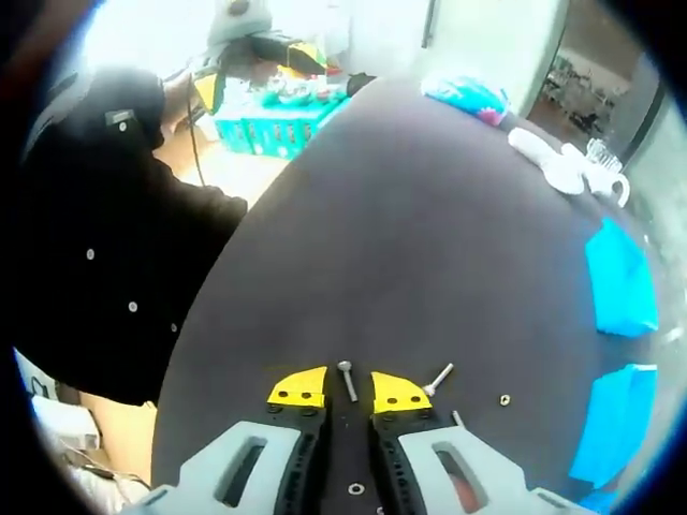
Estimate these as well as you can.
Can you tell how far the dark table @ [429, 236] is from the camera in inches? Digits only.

6.5

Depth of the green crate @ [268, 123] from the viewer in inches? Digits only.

41.4

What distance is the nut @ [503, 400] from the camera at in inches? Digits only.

4.4

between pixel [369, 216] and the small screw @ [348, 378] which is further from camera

pixel [369, 216]

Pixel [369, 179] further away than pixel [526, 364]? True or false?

True

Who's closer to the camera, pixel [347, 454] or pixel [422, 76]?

pixel [347, 454]

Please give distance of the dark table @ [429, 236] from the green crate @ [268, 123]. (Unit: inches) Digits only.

51.4

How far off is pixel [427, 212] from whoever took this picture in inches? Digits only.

6.9

